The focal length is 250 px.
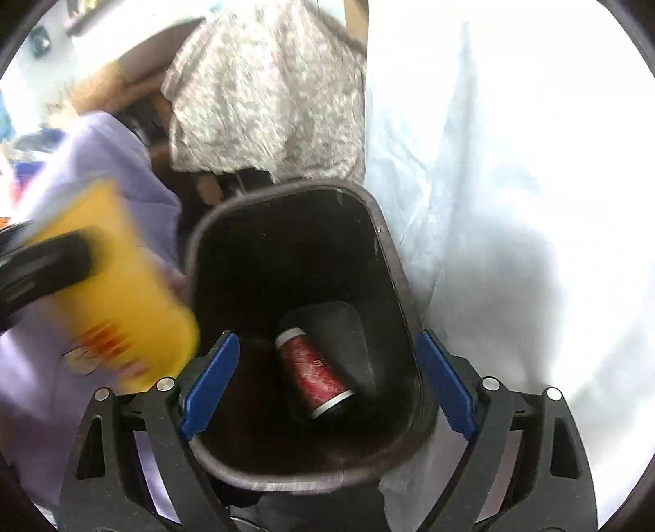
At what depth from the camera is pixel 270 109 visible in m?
0.546

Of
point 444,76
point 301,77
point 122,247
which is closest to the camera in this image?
point 122,247

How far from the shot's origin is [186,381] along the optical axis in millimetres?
68

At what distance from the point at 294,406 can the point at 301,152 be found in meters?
0.651

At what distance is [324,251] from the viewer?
373 millimetres

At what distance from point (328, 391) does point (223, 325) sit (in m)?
0.202

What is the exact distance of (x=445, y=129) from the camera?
0.175m

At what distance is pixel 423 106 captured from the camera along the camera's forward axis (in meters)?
0.197

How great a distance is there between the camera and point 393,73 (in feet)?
0.709

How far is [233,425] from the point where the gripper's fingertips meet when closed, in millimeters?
214

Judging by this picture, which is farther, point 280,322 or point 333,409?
point 280,322

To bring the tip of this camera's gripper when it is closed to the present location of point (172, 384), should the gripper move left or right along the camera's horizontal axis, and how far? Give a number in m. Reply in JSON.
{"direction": "left", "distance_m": 0.052}

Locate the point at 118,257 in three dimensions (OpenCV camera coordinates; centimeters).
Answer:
(-8.8, -0.3, 7.9)

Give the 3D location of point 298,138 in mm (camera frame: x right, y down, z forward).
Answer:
(-80, -354, 640)

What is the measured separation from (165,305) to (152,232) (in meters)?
0.316

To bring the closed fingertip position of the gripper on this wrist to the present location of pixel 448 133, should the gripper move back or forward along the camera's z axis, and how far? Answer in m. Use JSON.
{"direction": "forward", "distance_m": 0.040}

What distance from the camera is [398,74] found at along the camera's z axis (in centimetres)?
20.9

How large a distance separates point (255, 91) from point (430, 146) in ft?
1.696

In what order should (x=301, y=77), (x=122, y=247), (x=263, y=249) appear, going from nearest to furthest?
1. (x=122, y=247)
2. (x=263, y=249)
3. (x=301, y=77)

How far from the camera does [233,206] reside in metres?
0.297

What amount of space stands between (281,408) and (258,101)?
2.253 feet

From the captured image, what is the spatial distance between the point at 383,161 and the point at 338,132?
412 mm

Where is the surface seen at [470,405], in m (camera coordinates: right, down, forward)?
(0.045, 0.044, 0.060)

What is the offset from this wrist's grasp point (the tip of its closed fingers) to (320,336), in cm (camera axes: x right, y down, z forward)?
(-1.4, 10.4, 34.8)

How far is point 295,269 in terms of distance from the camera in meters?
0.410

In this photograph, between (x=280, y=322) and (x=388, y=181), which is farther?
(x=280, y=322)

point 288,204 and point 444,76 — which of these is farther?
point 288,204
